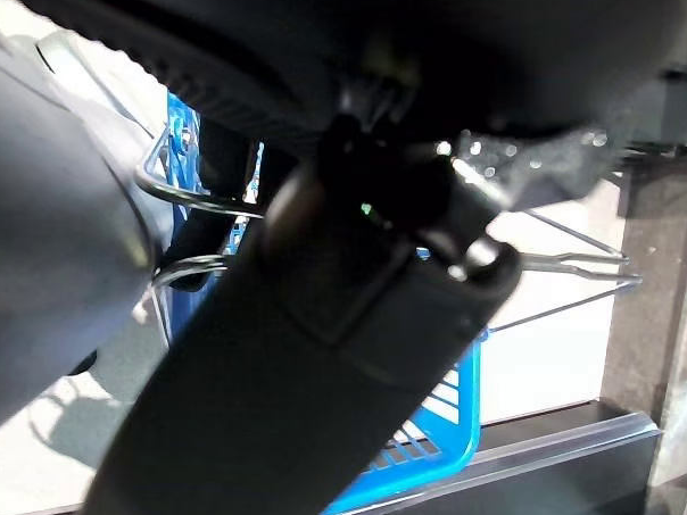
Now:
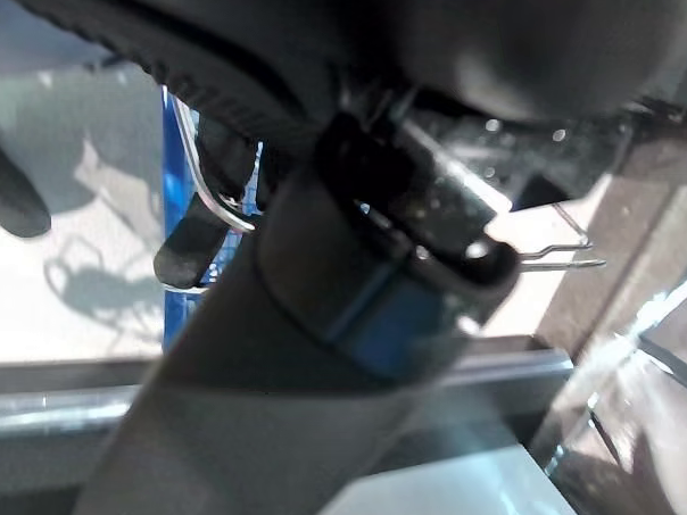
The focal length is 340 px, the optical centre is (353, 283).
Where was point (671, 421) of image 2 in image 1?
out of view
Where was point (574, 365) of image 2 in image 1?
[660, 427]
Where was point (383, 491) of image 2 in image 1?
out of view
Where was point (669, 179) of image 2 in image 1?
[685, 210]
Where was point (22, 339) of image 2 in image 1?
[58, 482]
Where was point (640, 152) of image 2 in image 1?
[646, 192]
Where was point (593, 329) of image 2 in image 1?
[666, 381]
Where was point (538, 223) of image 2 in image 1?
[566, 278]
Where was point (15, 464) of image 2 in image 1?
out of view
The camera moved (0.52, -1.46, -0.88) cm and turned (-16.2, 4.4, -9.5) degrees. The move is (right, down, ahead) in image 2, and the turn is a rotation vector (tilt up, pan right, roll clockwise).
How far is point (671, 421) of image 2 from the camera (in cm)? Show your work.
Match in image 1: out of view, so can't triangulate
Depth by eye ≈ 78.4 cm
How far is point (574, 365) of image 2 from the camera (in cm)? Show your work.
Match in image 1: (660, 427)
Lens distortion: small
Without the rotation = (660, 427) rotated by (16.2, -4.4, 9.5) degrees = (576, 357)
Shift in y = 357 − 365 = -8 px, too small to triangulate
Depth by eye ≈ 81.5 cm
